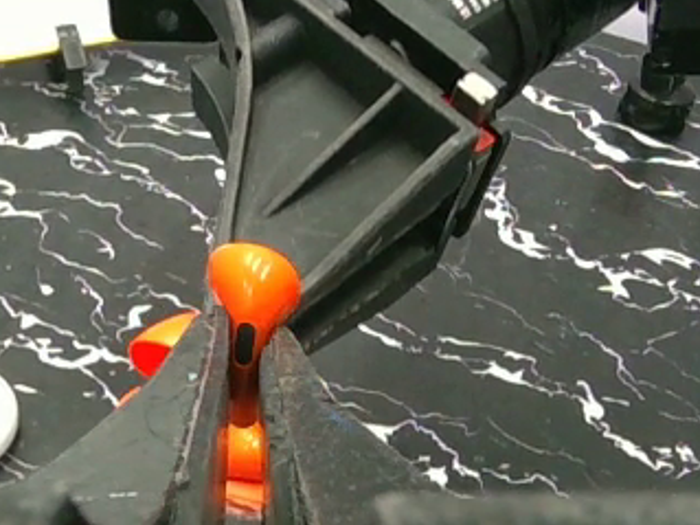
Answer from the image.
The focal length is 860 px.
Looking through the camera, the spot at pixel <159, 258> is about 0.426 metres away.
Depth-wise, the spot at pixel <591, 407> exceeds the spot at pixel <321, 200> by 0.173 metres.
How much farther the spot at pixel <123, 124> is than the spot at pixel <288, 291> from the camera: 0.359 metres.
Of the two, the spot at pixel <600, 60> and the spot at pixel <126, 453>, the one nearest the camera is the spot at pixel <126, 453>.
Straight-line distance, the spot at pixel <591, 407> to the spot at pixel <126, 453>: 0.329 metres.
